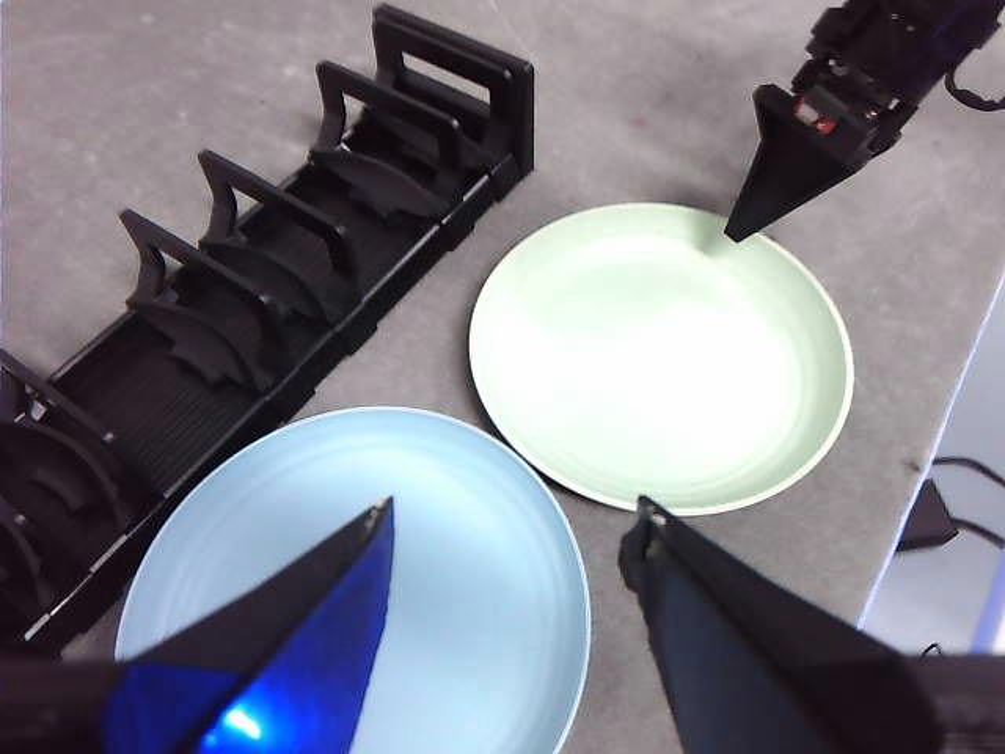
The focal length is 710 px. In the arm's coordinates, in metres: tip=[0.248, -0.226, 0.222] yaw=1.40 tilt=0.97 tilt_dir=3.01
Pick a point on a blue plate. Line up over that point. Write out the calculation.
Blue plate: at (479, 671)
Going straight down, the gripper lands at: (541, 719)
Offset right in the image ≈ -0.026 m
Offset up in the image ≈ 0.020 m
Image right, in the arm's axes = (cos(yaw), sin(yaw)) = (cos(1.40), sin(1.40)) = (0.170, 0.985)
Image up, in the arm's axes = (-sin(yaw), cos(yaw)) = (-0.985, 0.170)
Move = offset right × image right + offset up × image up = -0.026 × (0.170, 0.985) + 0.020 × (-0.985, 0.170) = (-0.024, -0.022) m
Target = tip + move = (0.248, -0.226) + (-0.024, -0.022) = (0.224, -0.248) m
Distance to move = √((-0.024)² + (-0.022)²) = 0.033 m
Already lined up (within 0.02 m)? 0.033 ≥ 0.02, so no
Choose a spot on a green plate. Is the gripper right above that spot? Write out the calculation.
Green plate: at (665, 360)
Going straight down, the gripper lands at: (541, 719)
Offset right in the image ≈ 0.073 m
Offset up in the image ≈ 0.181 m
Image right, in the arm's axes = (cos(yaw), sin(yaw)) = (cos(1.40), sin(1.40)) = (0.170, 0.985)
Image up, in the arm's axes = (-sin(yaw), cos(yaw)) = (-0.985, 0.170)
Move = offset right × image right + offset up × image up = 0.073 × (0.170, 0.985) + 0.181 × (-0.985, 0.170) = (-0.166, 0.103) m
Target = tip + move = (0.248, -0.226) + (-0.166, 0.103) = (0.082, -0.123) m
Distance to move = √((-0.166)² + 0.103²) = 0.195 m
Lined up (within 0.02 m)? 0.195 ≥ 0.02, so no
